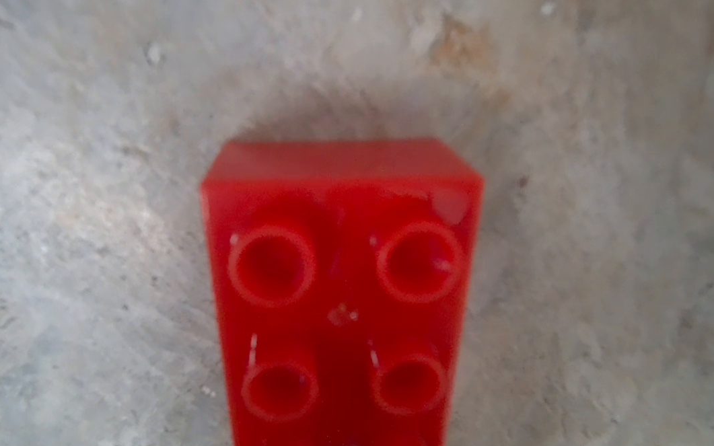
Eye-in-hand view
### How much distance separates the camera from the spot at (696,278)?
8.5 cm.

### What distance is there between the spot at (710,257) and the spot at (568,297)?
2.6 cm.

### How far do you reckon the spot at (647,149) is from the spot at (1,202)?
10.1 cm.

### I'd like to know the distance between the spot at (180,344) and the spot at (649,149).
8.4 cm.

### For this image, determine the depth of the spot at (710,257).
8.4 cm.

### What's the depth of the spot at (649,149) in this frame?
7.6 cm.

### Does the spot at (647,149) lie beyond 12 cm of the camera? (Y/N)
N.

